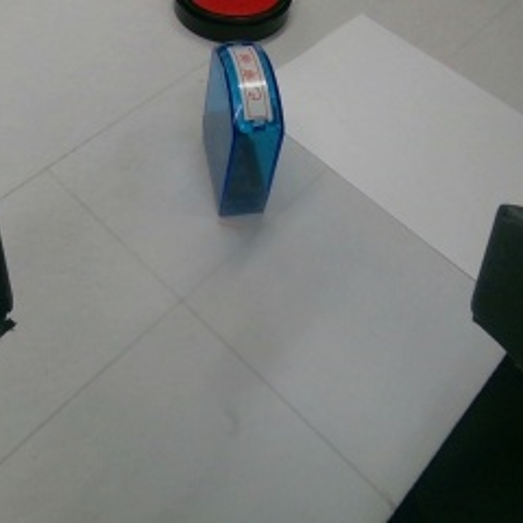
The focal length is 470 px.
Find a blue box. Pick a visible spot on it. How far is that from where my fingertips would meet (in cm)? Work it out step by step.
Where the fingertips would meet: pixel (230, 241), depth ≈ 10.8 cm
Blue box: pixel (242, 114), depth ≈ 17.2 cm
Forward = object depth - fingertip depth = 17.2 - 10.8 = 6.4 cm
Right of the fingertips ≈ 0.8 cm
Down from the fingertips ≈ -4.9 cm
Straight-line distance = √(forward² + right² + down²) = √(6.4² + 0.8² + (-4.9)²) = 8.1 cm
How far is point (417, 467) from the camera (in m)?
0.17
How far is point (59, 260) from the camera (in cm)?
19.8
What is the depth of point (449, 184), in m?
0.23
